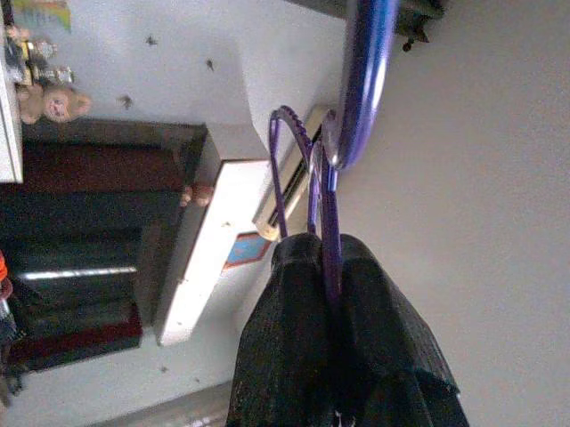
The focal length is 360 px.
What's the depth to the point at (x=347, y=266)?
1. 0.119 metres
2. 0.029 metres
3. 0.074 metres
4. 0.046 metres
3
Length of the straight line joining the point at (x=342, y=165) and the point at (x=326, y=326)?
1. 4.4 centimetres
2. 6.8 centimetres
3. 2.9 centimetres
3
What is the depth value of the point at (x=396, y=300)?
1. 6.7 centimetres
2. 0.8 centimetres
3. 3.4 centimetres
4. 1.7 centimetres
1
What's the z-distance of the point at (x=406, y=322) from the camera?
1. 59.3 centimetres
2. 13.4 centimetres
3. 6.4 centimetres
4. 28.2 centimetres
3
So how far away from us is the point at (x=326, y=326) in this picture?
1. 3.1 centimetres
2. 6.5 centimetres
2
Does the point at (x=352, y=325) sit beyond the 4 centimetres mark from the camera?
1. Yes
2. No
1
